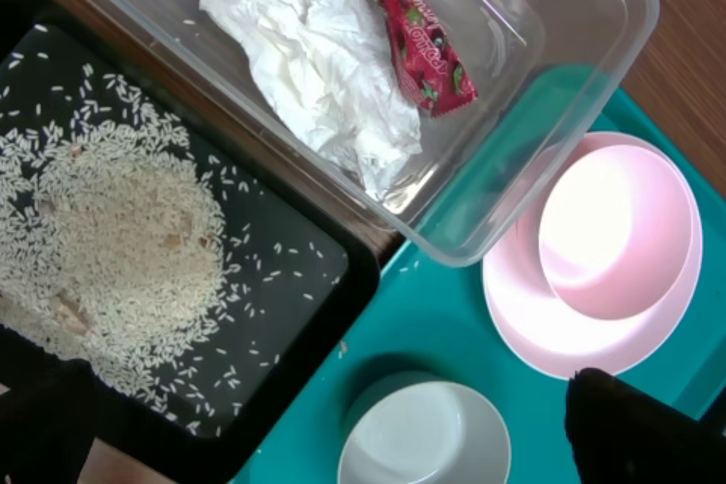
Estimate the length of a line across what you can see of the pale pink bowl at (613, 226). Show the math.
Real span ≈ 12.4 cm
Opposite edges: (588, 313), (643, 147)
Span in pixels = √((643 − 588)² + (313 − 147)²) = 175 px
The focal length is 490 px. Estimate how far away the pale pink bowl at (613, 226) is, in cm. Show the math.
Distance = focal length × real span ÷ span in pixels = 490 × 12.4 ÷ 175 = 34.7 cm
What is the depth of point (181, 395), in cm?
33.1
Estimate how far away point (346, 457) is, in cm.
34.6
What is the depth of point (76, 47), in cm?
29.4
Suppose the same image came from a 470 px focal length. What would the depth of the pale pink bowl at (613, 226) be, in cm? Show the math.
Distance = focal length × real span ÷ span in pixels = 470 × 12.4 ÷ 175 = 33.3 cm
